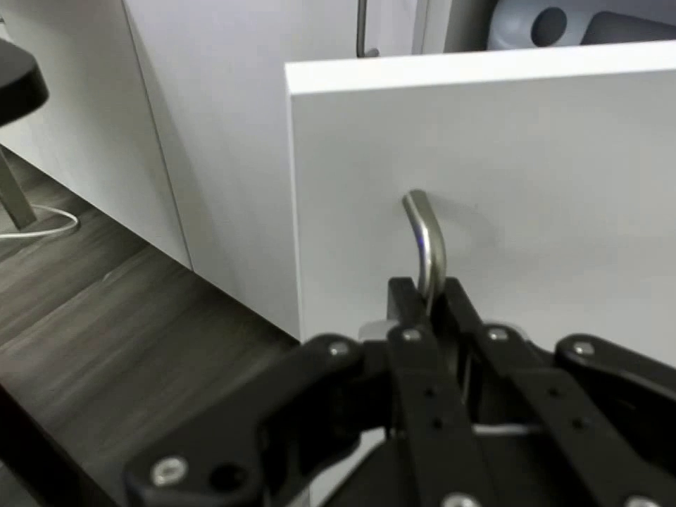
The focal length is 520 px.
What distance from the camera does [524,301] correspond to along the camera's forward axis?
183mm

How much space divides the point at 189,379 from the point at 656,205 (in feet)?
3.397

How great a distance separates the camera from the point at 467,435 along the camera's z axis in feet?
0.280

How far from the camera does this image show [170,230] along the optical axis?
106.0 cm

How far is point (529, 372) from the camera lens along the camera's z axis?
10.5 cm

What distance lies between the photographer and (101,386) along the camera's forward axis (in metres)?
1.039

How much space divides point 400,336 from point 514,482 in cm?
4.7

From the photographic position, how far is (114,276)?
1.243 meters

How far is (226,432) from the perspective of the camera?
3.65 inches

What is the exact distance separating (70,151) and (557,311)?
3.934 ft

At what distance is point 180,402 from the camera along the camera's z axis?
40.71 inches

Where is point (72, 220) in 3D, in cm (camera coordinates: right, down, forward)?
(-71.4, -8.8, 138.0)

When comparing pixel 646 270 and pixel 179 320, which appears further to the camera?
pixel 179 320

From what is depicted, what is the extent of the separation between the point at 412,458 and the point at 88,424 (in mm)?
1077

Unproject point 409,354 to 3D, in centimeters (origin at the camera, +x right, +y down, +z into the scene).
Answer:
(1.6, 2.3, 11.6)

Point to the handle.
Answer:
(432,254)

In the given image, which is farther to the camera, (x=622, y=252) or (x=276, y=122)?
(x=276, y=122)

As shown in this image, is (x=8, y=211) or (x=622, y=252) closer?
(x=622, y=252)
